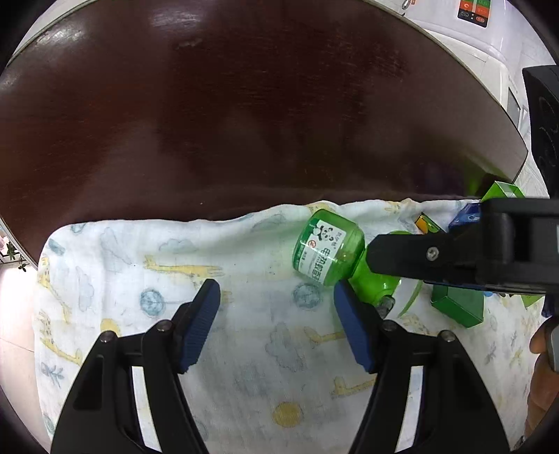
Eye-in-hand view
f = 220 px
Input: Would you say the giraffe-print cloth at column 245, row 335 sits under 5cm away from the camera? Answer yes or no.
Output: No
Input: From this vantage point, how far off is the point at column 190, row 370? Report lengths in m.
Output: It's about 0.096m away.
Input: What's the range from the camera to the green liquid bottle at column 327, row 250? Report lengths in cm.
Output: Somewhere near 11.5cm.
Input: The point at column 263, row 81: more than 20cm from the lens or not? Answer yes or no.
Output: No
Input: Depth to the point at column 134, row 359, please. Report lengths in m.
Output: About 0.058m.
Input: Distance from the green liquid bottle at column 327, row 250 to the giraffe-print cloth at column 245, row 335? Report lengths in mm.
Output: Estimated: 71mm.
